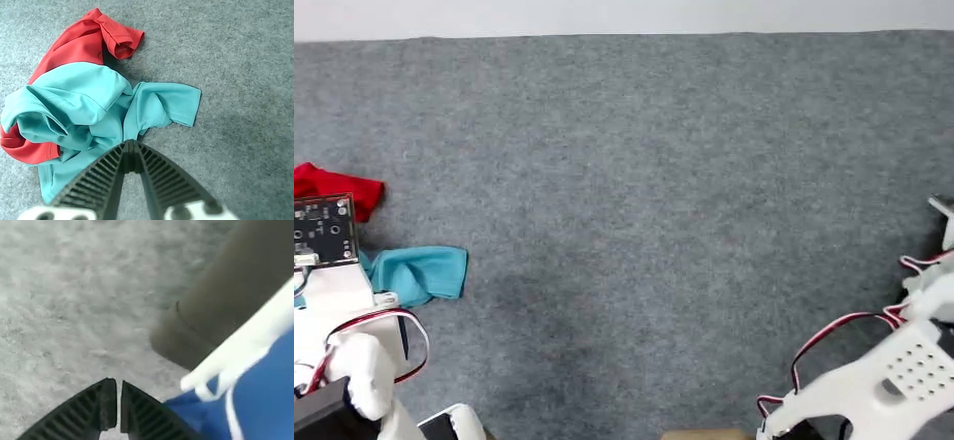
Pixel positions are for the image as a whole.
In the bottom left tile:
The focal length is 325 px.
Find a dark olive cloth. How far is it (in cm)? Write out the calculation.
Pixel: (261, 270)
Edges: (232, 232), (285, 281)
Size in the image = sqrt((285 - 232)**2 + (281 - 232)**2) = 72 px
Actual size ~ 2.1 cm
Depth = focal length * actual size / size in the image = 325 * 2.1 / 72 = 9.5 cm
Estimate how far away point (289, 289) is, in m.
0.09
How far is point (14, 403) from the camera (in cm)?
18.1
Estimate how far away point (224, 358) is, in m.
0.10
